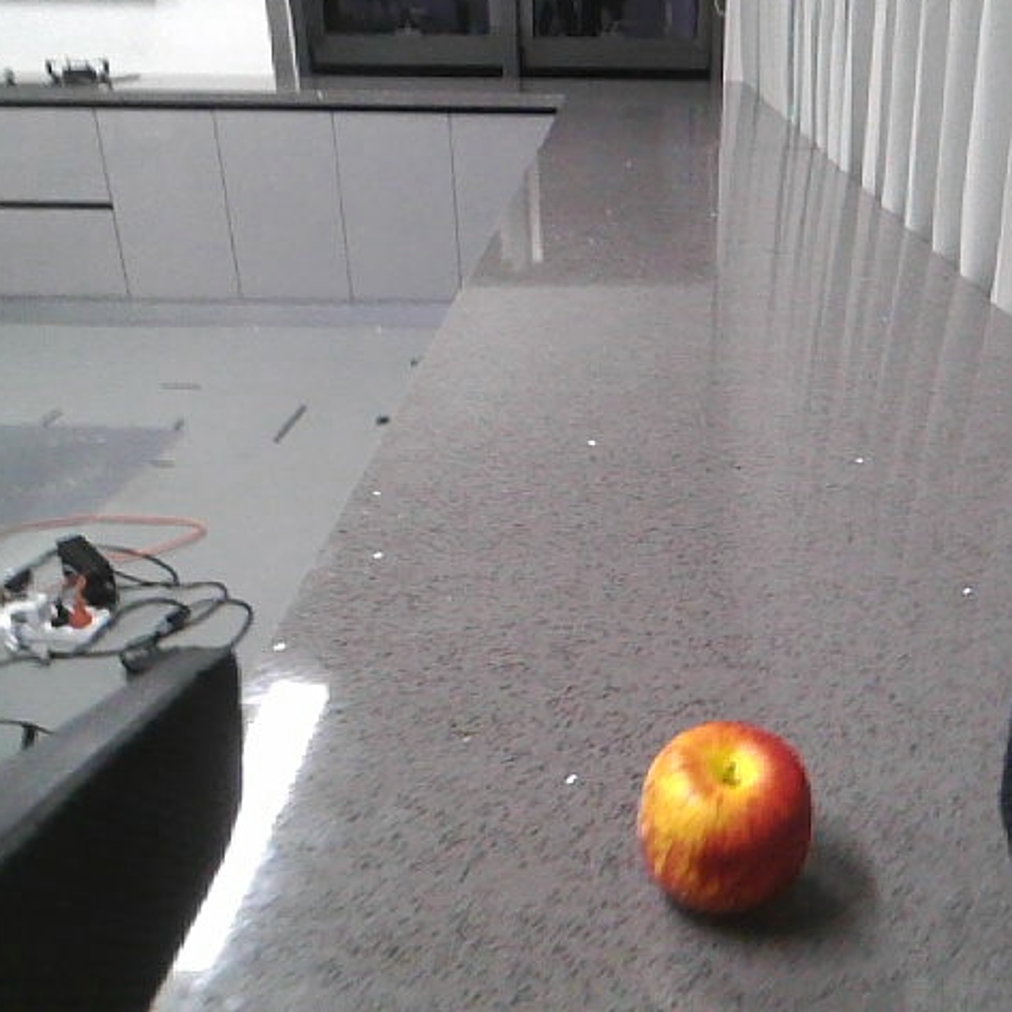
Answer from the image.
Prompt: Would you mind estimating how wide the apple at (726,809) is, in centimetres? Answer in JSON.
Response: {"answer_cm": 6.9}

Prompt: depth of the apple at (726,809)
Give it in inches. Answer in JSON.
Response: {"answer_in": 16.3}

